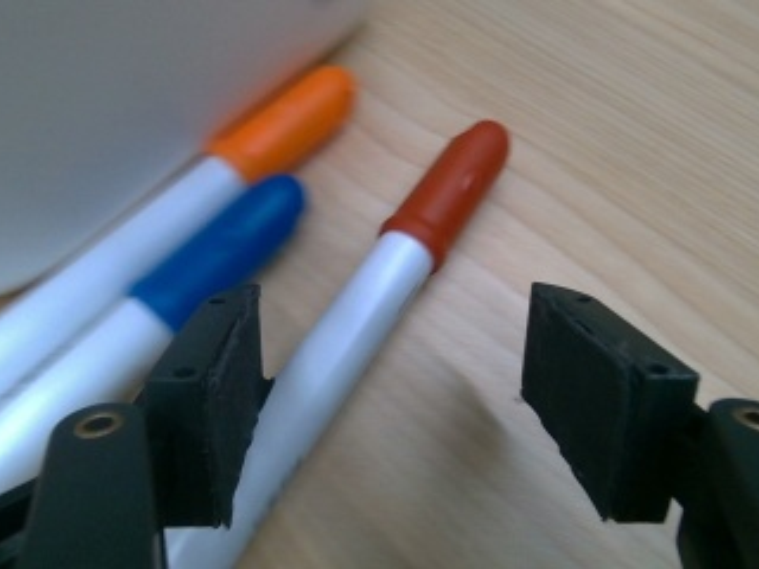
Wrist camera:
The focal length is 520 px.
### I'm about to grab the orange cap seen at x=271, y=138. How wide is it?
Something like 1.5 centimetres.

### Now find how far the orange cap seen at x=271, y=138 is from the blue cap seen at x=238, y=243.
Best guess: 3.1 centimetres.

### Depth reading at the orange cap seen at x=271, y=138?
It's about 12.9 centimetres away.

